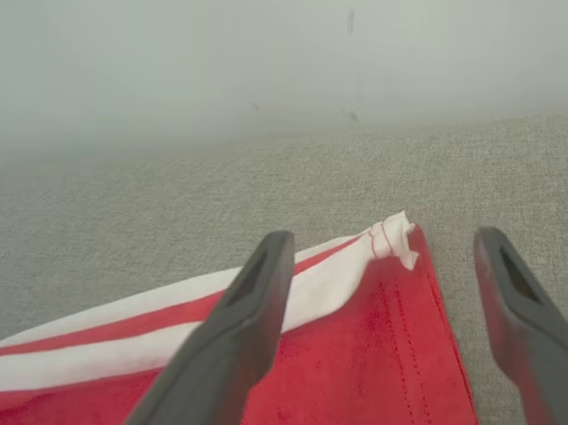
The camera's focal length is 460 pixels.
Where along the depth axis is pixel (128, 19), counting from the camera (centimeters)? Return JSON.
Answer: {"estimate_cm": 41.6}
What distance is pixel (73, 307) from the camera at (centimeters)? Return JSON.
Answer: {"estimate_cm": 24.3}
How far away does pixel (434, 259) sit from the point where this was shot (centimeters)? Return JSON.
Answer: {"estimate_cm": 17.0}
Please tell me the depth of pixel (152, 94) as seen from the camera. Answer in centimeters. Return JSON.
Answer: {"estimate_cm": 47.1}
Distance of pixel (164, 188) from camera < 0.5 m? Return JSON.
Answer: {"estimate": true}
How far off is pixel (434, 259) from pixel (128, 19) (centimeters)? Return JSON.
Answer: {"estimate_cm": 35.1}
